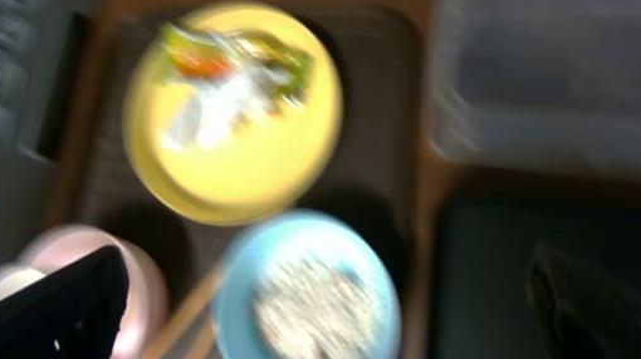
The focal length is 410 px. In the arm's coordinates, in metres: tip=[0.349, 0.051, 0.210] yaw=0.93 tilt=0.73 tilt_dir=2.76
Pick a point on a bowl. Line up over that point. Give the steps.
Bowl: pixel (304, 232)
Going straight down, the gripper lands at: (380, 259)
Offset right in the picture ≈ -0.057 m
Offset up in the picture ≈ 0.018 m
Picture right, in the arm's axes = (cos(yaw), sin(yaw)) = (cos(0.93), sin(0.93)) = (0.598, 0.802)
Picture up, in the arm's axes = (-sin(yaw), cos(yaw)) = (-0.802, 0.598)
Move = offset right × picture right + offset up × picture up = -0.057 × (0.598, 0.802) + 0.018 × (-0.802, 0.598) = (-0.049, -0.035) m
New position = tip + move = (0.349, 0.051) + (-0.049, -0.035) = (0.300, 0.016) m
Length of the move = √((-0.049)² + (-0.035)²) = 0.060 m
Lined up before the move (within 0.02 m)? 0.060 ≥ 0.02, so no
